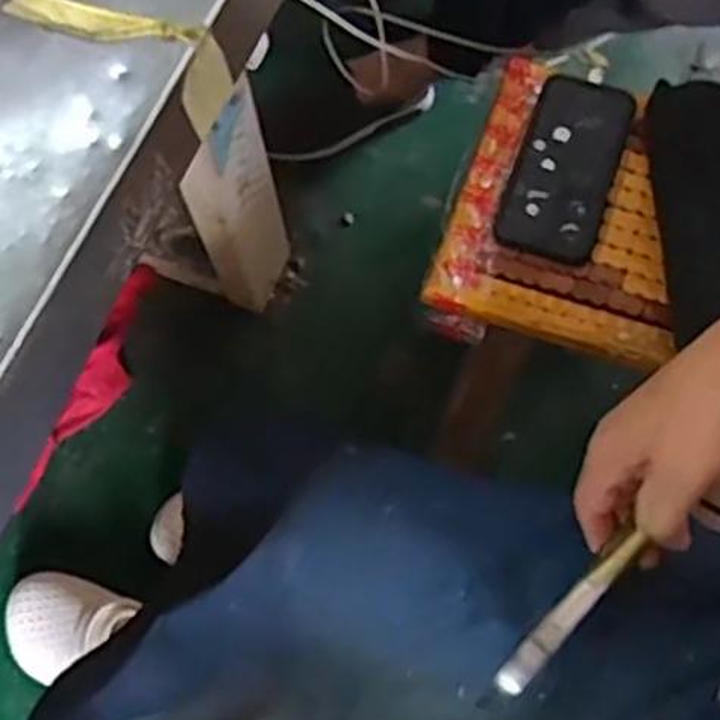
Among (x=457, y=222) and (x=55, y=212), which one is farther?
(x=457, y=222)

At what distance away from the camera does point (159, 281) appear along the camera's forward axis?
119.0 centimetres

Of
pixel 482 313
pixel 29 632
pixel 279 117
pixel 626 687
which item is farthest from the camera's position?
pixel 279 117

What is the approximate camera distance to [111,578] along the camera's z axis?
3.853 feet

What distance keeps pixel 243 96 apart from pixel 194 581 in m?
0.63

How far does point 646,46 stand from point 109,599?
1.12m

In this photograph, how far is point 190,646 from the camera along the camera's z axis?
63.5cm

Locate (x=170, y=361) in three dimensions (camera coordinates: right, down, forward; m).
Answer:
(-0.246, 0.002, 1.209)

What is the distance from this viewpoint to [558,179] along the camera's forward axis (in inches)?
28.66

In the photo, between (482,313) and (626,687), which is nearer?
(626,687)

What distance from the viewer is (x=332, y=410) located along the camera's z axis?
124.8 centimetres

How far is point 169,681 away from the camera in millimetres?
625

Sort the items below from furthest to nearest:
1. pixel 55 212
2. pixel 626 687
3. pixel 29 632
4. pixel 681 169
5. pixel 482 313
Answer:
pixel 29 632 > pixel 681 169 > pixel 482 313 > pixel 626 687 > pixel 55 212

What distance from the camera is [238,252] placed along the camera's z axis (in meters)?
1.05

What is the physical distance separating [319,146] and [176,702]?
3.003ft

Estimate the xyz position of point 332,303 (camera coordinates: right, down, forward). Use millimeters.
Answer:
(-37, -79, 1276)

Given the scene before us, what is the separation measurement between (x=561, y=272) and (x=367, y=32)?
0.43 metres

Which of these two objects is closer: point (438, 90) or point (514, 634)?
point (514, 634)

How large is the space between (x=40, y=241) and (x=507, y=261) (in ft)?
1.23

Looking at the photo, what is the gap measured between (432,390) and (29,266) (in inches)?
33.95

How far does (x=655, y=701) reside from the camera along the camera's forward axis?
50.0 cm

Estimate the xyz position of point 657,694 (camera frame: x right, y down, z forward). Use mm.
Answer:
(165, 186, 501)

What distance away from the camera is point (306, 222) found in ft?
4.19
